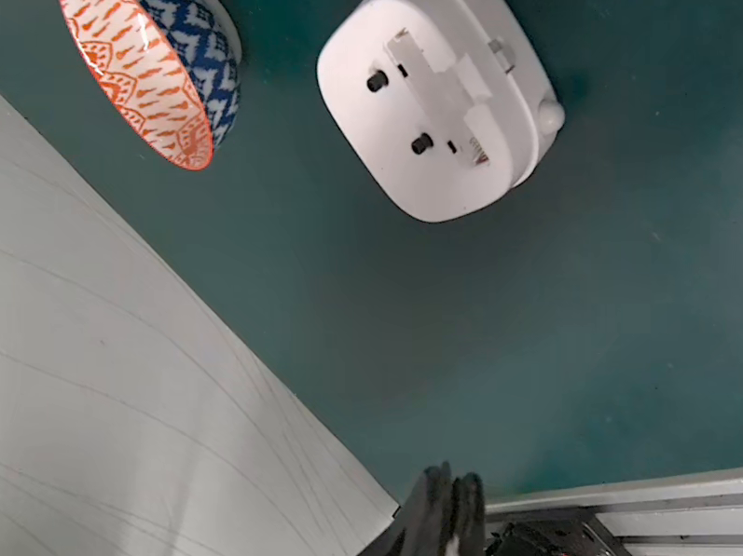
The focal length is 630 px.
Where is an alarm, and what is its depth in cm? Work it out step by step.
Position in the image: (435, 85)
Opposite edges: (350, 144), (527, 37)
Apparent span = √((527 − 350)² + (144 − 37)²) = 207 px
Real span ≈ 8.7 cm
Distance from the camera = focal length × real span ÷ apparent span = 630 × 8.7 ÷ 207 = 26.5 cm
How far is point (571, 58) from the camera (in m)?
0.24
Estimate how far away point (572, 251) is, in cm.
30.2
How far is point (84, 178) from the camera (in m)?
0.74
